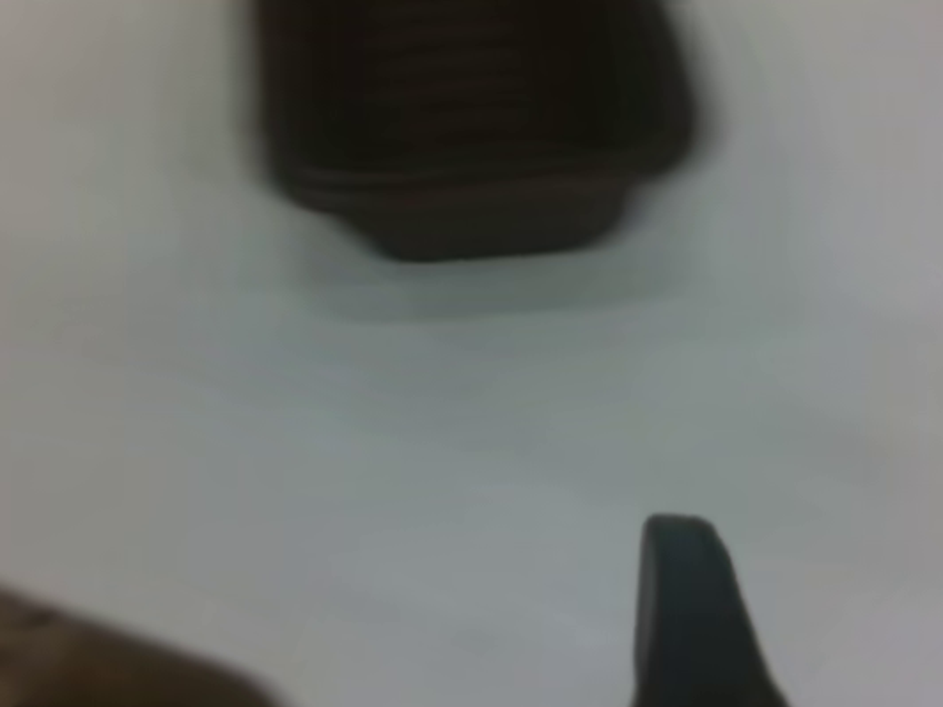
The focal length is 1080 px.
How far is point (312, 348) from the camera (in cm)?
51.8
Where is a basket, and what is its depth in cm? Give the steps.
Location: (467, 202)
Opposite edges: (257, 76), (688, 76)
Span in pixels = 688 - 257 = 431 px
True span ≈ 18.9 cm
Distance from the camera = focal length * true span / span in pixels = 1080 * 18.9 / 431 = 47.4 cm
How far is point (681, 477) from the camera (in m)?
0.481
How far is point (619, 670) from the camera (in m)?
0.441
